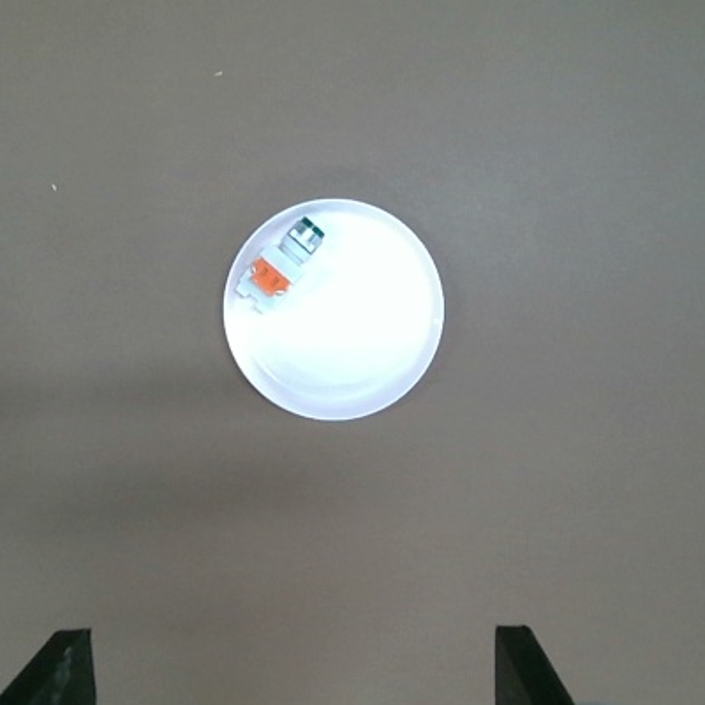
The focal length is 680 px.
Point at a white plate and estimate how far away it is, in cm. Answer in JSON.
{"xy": [348, 341], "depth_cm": 59.2}
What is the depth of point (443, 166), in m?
0.572
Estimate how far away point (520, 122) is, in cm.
56.7
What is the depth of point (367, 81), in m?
0.561
